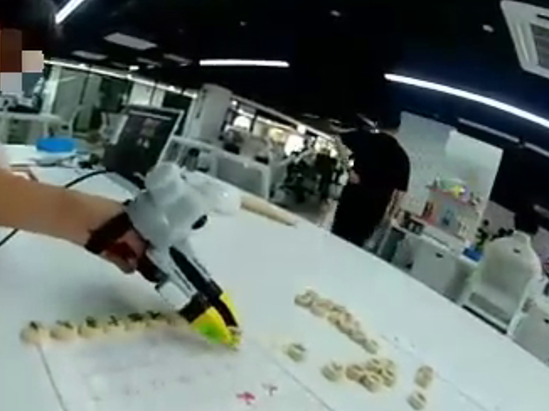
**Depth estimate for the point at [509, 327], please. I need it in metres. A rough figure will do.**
2.07

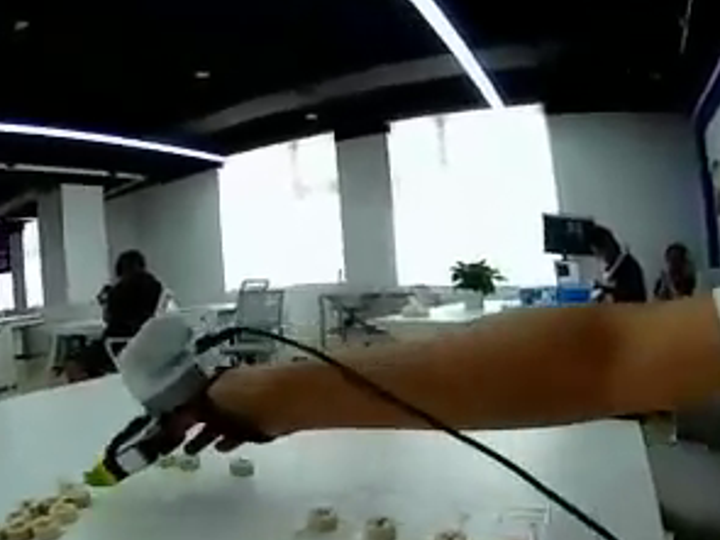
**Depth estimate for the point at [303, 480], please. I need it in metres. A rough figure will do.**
0.52

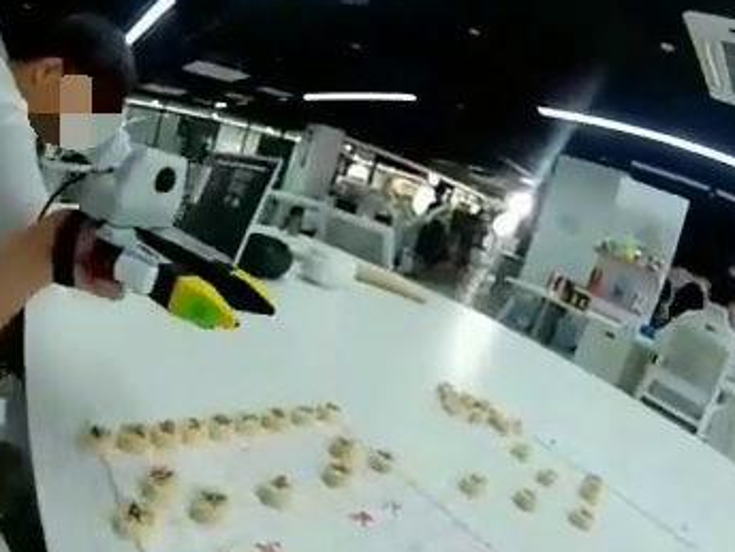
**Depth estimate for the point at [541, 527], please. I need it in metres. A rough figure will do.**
0.36

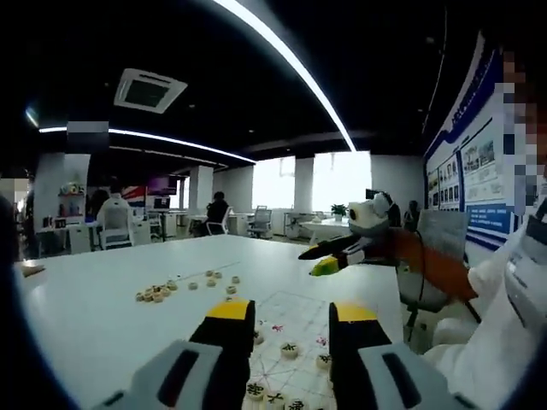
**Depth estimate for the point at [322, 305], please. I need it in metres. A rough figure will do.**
0.37

